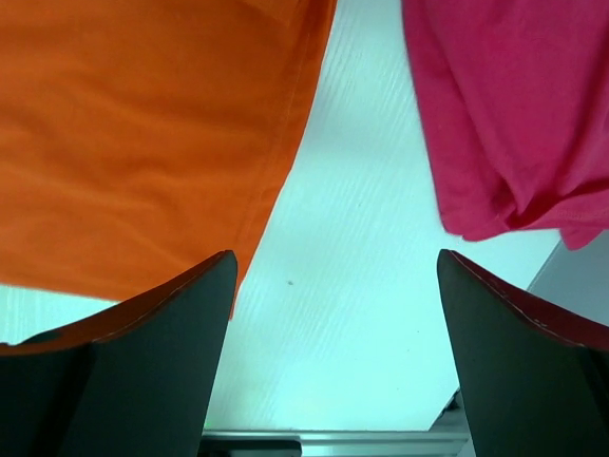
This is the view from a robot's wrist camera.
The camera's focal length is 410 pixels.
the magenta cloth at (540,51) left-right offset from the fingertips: right by 5 inches
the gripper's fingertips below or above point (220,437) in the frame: above
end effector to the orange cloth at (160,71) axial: 5 inches
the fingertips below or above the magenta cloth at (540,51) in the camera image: below
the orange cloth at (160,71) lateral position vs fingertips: left by 4 inches
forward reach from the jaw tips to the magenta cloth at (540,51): 6 inches
